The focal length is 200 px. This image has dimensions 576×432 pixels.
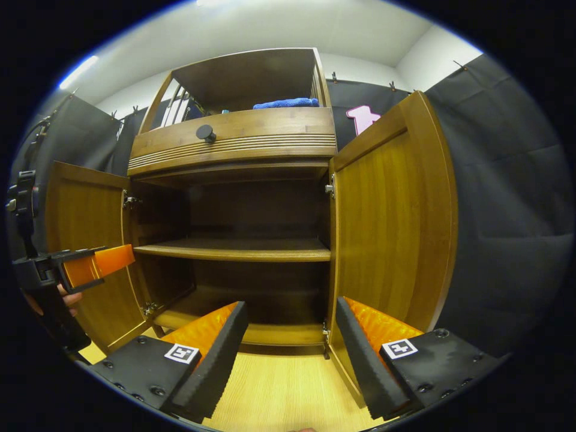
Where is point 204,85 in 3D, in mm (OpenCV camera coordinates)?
(-384, -695, 634)

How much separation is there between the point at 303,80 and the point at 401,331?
99.5cm

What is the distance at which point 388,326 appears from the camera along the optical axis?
8.8 cm

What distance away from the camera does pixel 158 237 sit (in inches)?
21.76

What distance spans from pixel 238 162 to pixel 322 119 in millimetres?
233

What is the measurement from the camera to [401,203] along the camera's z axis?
0.168m

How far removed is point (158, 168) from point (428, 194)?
1.783 feet

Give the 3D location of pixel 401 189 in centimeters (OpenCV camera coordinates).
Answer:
(11.3, -3.0, 16.6)

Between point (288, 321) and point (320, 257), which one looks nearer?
point (320, 257)

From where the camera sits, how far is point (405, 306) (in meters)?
0.144

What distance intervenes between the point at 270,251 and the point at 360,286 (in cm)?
26.0

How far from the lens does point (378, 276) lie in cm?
21.0

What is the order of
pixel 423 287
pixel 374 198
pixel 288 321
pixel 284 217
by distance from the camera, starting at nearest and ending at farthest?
pixel 423 287 < pixel 374 198 < pixel 288 321 < pixel 284 217

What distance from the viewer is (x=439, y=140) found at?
0.103 meters

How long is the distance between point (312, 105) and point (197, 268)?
0.852m

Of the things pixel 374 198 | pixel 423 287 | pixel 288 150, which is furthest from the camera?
pixel 288 150

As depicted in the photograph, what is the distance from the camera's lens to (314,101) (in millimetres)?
428

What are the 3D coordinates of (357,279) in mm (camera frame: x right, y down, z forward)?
(111, 113, 274)

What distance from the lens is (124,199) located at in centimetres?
38.5

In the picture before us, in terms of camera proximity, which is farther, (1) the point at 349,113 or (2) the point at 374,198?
(1) the point at 349,113

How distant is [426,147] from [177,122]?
0.664 m

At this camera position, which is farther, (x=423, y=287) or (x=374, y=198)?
(x=374, y=198)

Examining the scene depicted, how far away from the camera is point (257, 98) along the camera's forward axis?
2.669ft
